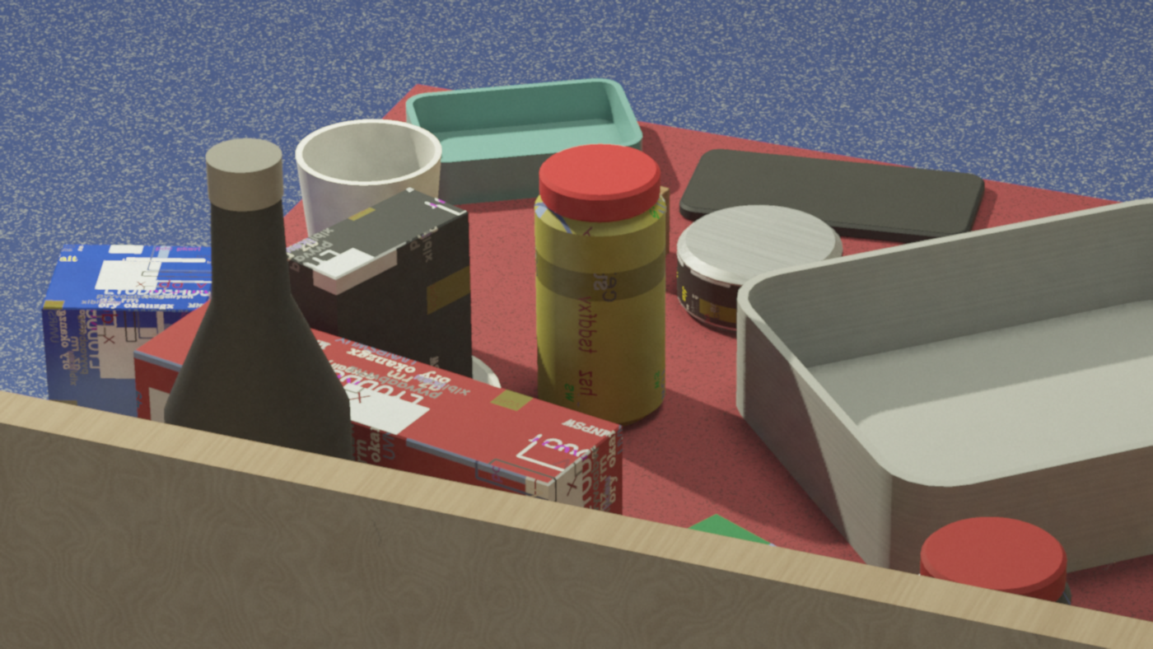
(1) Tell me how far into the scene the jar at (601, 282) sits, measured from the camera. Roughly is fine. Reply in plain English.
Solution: The camera is 2.0 metres from the jar at (601, 282).
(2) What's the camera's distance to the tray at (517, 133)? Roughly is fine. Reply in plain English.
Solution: The camera is 2.3 metres from the tray at (517, 133).
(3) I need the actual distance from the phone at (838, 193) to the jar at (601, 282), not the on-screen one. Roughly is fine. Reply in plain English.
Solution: Around 0.3 metres.
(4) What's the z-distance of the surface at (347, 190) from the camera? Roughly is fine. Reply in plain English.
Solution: 2.1 metres.
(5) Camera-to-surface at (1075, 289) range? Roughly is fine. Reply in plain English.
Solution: It's about 2.1 metres away.
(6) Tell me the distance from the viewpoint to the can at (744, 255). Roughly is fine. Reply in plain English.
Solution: I'd estimate 2.1 metres.
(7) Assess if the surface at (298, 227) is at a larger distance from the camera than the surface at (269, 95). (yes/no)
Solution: No
